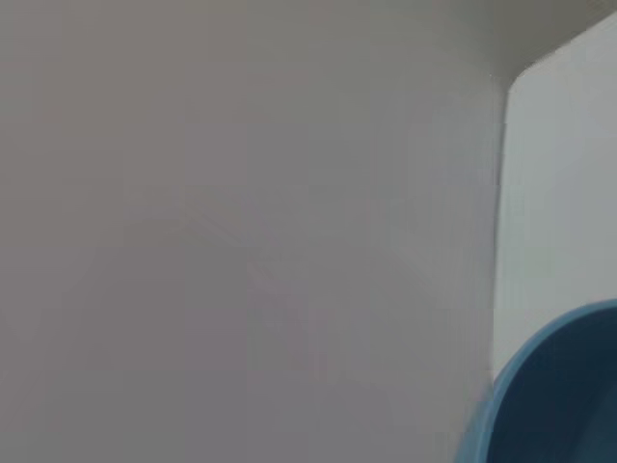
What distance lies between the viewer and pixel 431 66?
61.1 centimetres

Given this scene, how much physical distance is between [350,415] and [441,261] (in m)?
0.176

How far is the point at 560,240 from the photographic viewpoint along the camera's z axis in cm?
51.2

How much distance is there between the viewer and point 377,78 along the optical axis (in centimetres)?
54.8

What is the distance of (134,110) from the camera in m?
0.376

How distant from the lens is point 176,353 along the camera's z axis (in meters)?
0.346

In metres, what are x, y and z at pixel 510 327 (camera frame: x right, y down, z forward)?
(0.179, 0.081, 0.510)

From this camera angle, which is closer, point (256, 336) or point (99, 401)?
point (99, 401)

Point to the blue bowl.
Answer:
(559, 395)

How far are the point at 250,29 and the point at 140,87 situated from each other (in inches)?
4.68

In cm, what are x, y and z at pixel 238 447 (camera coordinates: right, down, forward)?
(-3.8, 12.7, 35.1)

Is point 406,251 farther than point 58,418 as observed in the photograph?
Yes

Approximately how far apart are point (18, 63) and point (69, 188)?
0.078 metres

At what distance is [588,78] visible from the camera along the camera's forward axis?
1.934 feet

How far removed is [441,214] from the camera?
543 millimetres

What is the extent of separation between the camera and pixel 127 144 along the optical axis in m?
0.366

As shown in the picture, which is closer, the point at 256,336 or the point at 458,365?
the point at 256,336

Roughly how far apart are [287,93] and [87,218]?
0.659 ft
